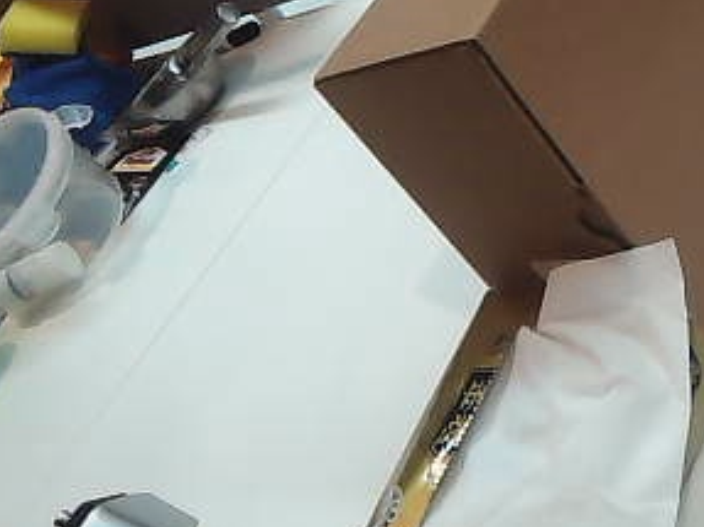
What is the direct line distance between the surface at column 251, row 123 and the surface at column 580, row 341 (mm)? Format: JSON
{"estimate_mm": 596}
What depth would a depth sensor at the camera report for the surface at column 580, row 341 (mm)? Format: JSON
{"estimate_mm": 397}
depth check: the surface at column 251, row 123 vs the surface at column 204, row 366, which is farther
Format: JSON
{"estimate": "surface at column 251, row 123"}
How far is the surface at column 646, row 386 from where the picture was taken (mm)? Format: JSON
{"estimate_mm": 372}
